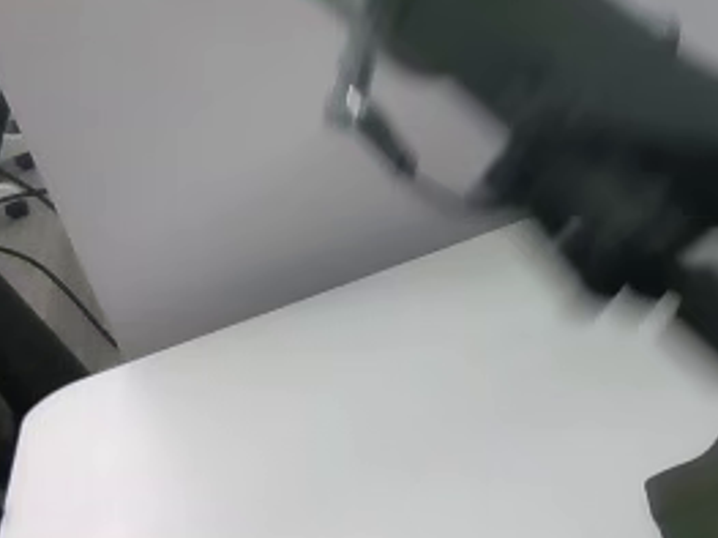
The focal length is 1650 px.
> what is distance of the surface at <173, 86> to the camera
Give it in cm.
82.6 cm
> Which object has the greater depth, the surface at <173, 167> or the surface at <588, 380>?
the surface at <173, 167>
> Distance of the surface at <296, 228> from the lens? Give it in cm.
85.8 cm
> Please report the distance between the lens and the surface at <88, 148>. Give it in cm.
83.8 cm
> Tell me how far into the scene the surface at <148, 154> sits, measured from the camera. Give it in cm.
84.0 cm
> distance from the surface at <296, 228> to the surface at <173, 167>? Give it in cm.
6.8 cm
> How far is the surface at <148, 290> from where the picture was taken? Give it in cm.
86.9 cm
